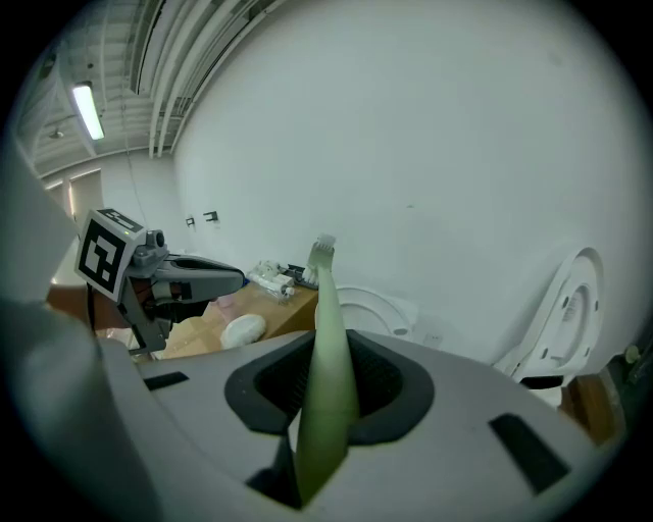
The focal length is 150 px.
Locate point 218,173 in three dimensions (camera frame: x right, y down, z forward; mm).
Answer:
(-1027, -780, 1161)

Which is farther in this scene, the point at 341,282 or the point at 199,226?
the point at 199,226

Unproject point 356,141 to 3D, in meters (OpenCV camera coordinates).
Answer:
(0.111, -0.460, 0.522)

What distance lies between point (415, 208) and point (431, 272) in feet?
0.849

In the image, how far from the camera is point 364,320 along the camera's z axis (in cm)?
49.6

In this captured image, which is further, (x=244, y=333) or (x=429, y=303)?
(x=429, y=303)

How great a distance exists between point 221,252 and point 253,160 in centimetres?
123.1

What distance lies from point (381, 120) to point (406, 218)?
1.263 feet

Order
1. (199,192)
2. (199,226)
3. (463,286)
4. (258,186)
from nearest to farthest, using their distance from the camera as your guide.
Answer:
(463,286) < (258,186) < (199,192) < (199,226)

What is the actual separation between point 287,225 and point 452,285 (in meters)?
0.875

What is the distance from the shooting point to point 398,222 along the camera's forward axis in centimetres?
55.6

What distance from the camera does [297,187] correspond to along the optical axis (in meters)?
0.749

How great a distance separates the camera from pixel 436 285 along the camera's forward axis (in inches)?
21.58

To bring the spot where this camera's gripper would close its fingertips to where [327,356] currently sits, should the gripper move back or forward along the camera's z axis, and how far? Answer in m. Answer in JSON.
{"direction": "back", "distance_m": 0.026}

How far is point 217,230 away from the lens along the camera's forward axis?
1.516 meters

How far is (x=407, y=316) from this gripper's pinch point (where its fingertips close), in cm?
41.7

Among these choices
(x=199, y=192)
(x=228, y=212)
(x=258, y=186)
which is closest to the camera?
(x=258, y=186)

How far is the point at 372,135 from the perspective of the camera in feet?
1.582

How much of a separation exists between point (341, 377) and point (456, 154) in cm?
64.8

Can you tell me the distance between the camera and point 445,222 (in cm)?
46.2

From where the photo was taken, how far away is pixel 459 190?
40.0cm

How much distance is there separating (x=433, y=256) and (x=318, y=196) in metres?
0.559

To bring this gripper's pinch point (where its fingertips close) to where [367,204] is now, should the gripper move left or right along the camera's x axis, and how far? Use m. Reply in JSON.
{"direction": "right", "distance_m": 0.165}

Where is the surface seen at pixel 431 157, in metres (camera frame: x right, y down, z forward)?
(0.348, -0.338, 0.413)

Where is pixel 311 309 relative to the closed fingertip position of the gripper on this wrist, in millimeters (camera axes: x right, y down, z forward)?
(-77, 207, 631)

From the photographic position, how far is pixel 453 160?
0.376 meters

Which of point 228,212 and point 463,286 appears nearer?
point 463,286
